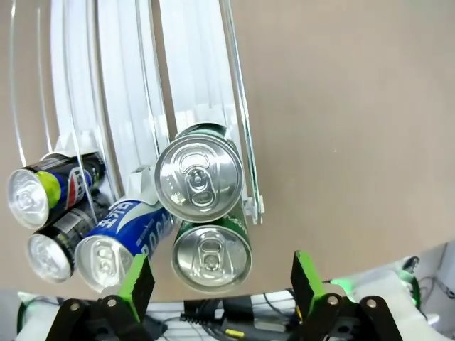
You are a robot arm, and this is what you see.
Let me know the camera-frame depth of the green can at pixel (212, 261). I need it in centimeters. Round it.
16

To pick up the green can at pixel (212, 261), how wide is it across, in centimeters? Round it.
5

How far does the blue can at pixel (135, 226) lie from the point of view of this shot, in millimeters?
183

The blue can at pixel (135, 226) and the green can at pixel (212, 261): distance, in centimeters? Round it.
7

